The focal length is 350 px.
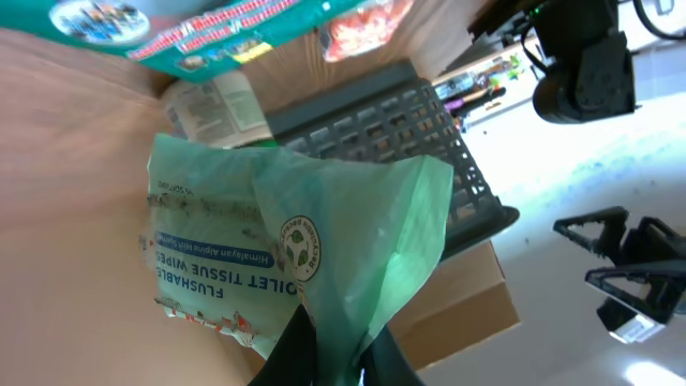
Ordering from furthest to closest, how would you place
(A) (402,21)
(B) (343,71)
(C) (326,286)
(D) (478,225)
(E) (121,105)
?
(D) (478,225), (B) (343,71), (A) (402,21), (E) (121,105), (C) (326,286)

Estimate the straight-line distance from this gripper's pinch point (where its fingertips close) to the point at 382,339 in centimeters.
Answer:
2.6

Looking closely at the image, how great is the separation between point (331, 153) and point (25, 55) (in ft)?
1.159

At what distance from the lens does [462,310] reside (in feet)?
2.930

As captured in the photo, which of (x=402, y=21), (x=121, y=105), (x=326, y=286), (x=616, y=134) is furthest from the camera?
(x=616, y=134)

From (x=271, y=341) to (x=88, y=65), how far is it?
0.568ft

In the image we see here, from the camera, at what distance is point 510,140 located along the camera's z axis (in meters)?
2.337

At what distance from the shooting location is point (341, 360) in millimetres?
73

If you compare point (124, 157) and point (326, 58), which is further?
point (124, 157)

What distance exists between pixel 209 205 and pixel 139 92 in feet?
0.559

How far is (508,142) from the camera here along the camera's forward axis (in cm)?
233.8

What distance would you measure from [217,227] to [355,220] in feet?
0.173

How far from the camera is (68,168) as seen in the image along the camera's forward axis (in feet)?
1.058

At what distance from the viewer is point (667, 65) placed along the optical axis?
0.317 metres

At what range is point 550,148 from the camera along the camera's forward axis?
2319 millimetres

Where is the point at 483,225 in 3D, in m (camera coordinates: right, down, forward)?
(0.202, 0.048, 0.486)

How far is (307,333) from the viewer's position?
0.241 feet

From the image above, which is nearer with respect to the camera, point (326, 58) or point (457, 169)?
point (326, 58)

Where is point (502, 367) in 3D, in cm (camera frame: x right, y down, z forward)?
(109.5, 118.4, 232.6)

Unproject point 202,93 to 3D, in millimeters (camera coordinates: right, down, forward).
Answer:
(-92, -66, 232)

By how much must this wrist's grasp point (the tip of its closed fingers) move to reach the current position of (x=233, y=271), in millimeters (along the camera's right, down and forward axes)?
(-33, -10, 14)

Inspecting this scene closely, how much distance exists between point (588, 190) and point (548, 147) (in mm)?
398

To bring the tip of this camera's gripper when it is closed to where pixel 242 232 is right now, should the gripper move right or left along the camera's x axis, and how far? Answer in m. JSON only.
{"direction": "left", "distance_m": 0.030}

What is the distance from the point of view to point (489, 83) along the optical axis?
2.063 metres

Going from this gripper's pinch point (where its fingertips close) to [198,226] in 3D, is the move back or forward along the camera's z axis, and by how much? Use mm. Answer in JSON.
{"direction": "forward", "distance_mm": 19}

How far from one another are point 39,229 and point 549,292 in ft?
8.738

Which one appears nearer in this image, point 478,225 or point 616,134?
point 478,225
